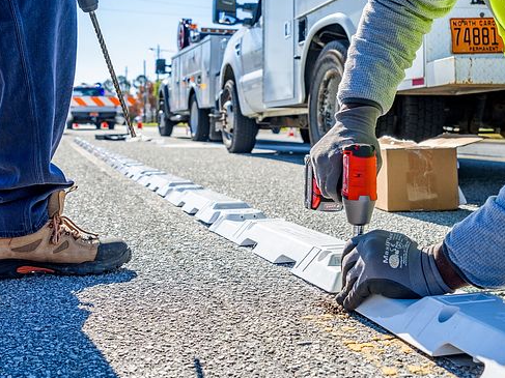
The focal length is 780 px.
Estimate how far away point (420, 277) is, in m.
1.230
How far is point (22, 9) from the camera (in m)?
1.601
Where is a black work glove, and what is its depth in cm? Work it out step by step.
Position in the image: (388, 269)
Edge pixels: (341, 269), (438, 269)
Size in the image = 438 − 341 = 97 px
True size ≈ 15.6 cm
Depth = focal length × true size ÷ size in the image = 780 × 15.6 ÷ 97 = 125.4 cm
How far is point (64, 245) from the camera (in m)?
1.624
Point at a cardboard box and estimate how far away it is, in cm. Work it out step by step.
Position in the image: (420, 173)
Edge pixels: (377, 194), (481, 138)
Size in the image = √((481 − 377)² + (194 − 138)²) = 118 px
True size ≈ 38.8 cm
Depth = focal length × true size ÷ size in the image = 780 × 38.8 ÷ 118 = 256.5 cm
